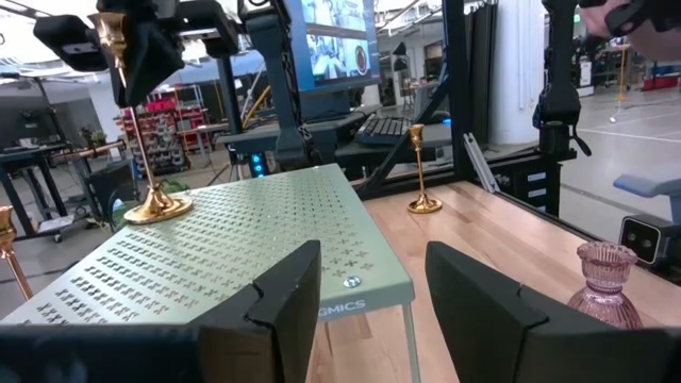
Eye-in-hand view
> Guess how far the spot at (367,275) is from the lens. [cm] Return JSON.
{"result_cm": 19.5}
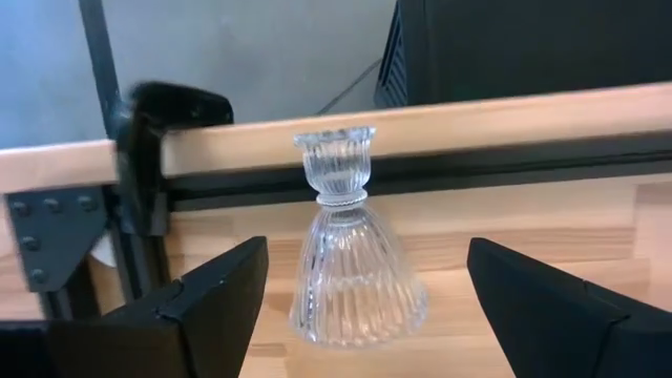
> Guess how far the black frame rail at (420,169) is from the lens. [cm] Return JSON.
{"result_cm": 18.1}
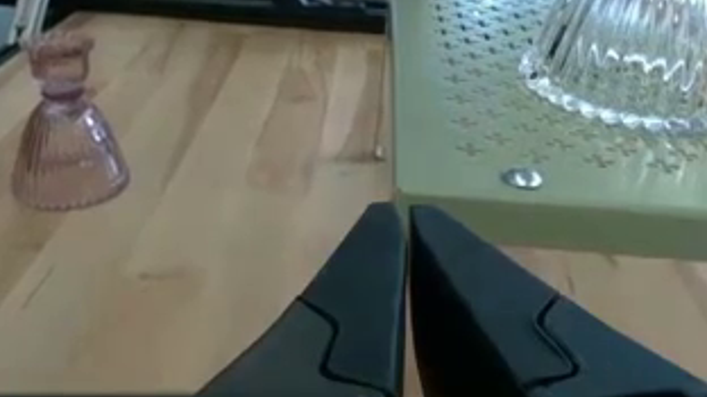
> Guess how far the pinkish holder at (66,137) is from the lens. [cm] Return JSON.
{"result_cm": 43.1}
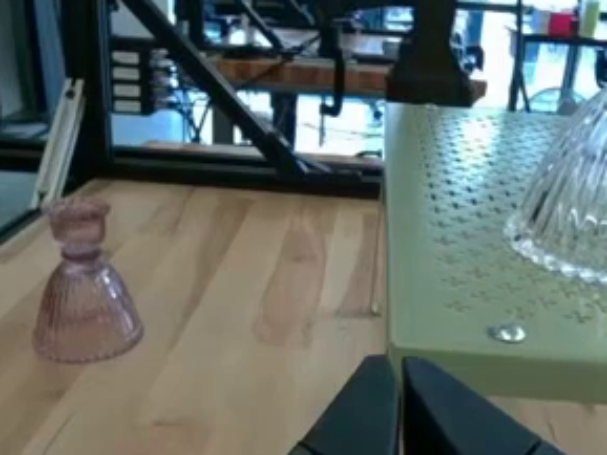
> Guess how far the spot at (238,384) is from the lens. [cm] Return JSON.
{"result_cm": 41.7}
